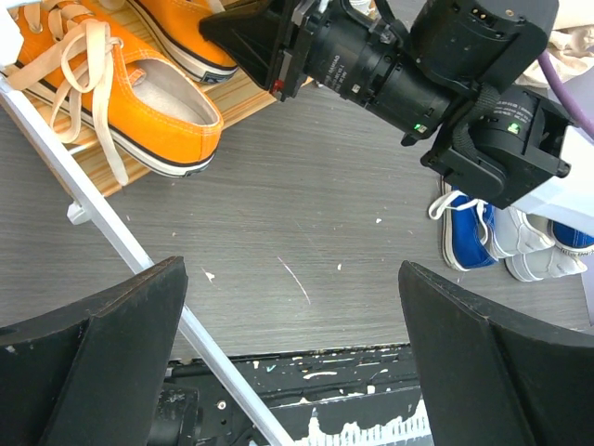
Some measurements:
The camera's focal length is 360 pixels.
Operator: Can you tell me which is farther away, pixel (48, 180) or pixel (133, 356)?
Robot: pixel (48, 180)
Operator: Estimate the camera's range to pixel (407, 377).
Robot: approx. 0.546 m
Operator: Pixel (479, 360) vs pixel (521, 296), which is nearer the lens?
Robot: pixel (479, 360)
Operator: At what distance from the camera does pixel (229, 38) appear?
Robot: approx. 0.292 m
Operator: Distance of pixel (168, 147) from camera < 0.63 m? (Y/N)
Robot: Y
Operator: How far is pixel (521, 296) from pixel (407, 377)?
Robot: approx. 0.305 m
